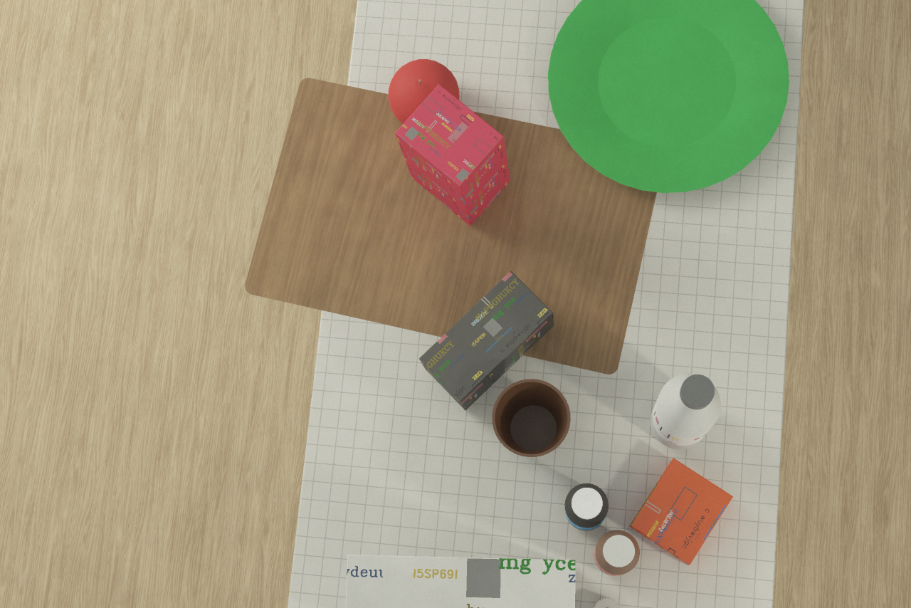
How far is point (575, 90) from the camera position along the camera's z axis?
5.228 ft

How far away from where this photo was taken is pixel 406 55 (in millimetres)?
1630

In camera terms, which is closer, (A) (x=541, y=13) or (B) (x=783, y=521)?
(A) (x=541, y=13)

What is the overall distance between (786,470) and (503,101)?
0.80m

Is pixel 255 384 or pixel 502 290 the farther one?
pixel 255 384

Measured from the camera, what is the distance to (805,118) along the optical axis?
2197 millimetres

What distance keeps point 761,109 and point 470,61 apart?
0.33m

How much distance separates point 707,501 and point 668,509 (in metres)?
0.04

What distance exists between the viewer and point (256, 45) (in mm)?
2290

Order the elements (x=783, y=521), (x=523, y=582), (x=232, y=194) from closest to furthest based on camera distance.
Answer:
(x=523, y=582) < (x=783, y=521) < (x=232, y=194)

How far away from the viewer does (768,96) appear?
1573mm

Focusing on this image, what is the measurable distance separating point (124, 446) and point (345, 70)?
2.207ft

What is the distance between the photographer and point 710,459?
1514 millimetres

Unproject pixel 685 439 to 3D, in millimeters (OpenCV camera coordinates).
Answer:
(226, 133, 1422)

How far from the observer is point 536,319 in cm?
148.2

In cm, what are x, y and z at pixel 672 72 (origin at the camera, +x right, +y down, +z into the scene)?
(24.0, -25.5, 159.7)

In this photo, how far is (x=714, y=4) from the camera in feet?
5.25
